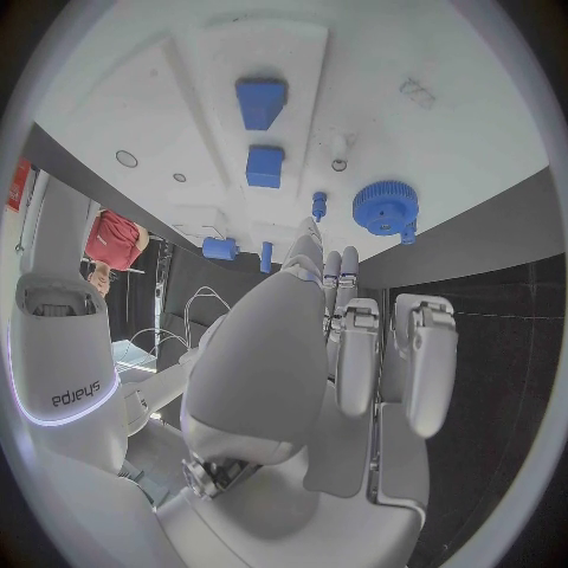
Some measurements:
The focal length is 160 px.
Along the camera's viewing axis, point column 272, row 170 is 9 centimetres out.
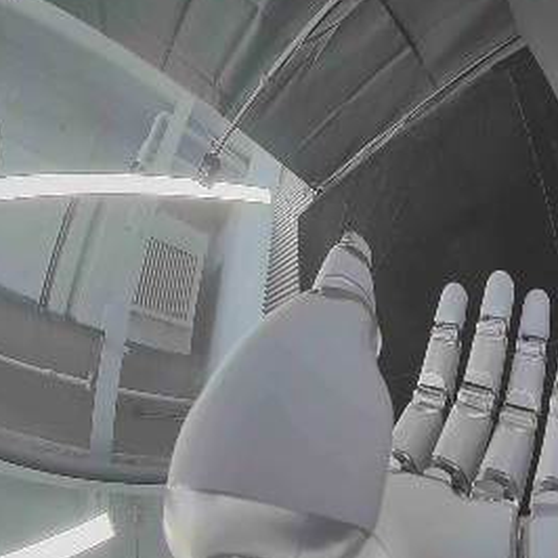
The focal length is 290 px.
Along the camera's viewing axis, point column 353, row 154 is 134 centimetres out.
